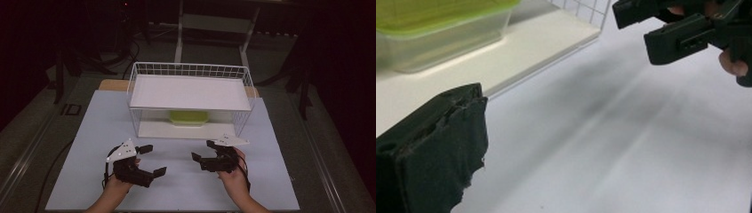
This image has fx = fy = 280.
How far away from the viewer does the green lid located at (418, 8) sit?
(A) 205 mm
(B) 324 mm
B

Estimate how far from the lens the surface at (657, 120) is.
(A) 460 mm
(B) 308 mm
B

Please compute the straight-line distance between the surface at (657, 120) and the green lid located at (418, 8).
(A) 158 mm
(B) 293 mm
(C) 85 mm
B

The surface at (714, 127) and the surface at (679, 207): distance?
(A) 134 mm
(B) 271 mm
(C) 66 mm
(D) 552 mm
A

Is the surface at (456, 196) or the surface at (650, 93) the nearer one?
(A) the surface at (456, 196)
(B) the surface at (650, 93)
A

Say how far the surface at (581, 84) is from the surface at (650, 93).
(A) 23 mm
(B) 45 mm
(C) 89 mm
C

